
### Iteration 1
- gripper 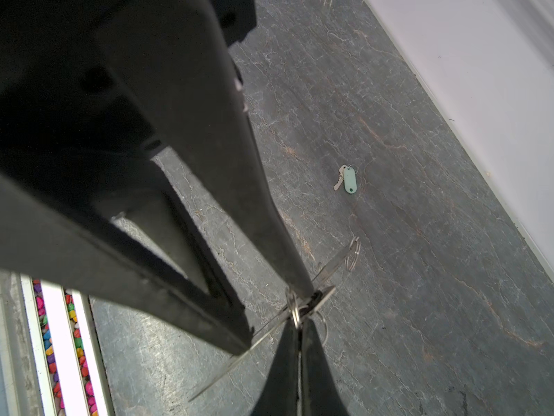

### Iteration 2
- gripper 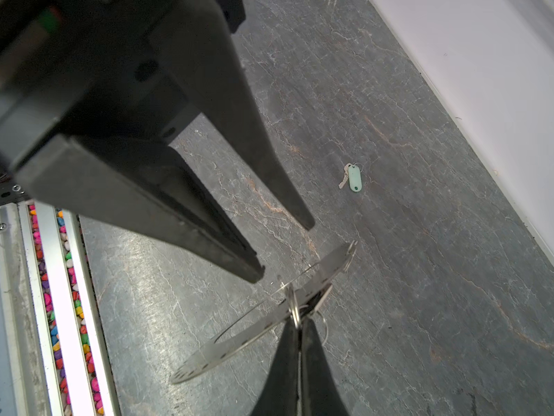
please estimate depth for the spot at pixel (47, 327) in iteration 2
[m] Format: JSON {"result_m": 0.323}
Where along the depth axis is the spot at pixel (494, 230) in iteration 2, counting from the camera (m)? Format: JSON {"result_m": 0.406}

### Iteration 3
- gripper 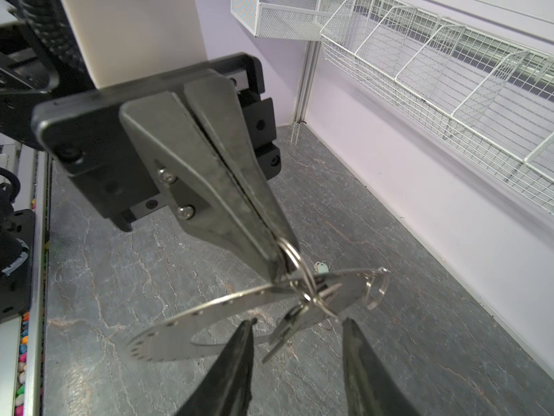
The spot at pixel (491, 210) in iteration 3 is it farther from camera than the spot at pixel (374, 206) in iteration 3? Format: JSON {"result": false}
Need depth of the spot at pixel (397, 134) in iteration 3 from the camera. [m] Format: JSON {"result_m": 0.583}
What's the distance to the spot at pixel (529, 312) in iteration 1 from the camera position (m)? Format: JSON {"result_m": 0.379}
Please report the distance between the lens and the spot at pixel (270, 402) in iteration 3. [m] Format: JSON {"result_m": 0.336}
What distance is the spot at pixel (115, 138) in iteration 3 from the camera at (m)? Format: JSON {"result_m": 0.097}
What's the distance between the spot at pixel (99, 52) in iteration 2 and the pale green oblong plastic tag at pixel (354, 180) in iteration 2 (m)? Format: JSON {"result_m": 0.399}
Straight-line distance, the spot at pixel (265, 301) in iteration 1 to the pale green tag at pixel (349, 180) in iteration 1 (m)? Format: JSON {"result_m": 0.240}
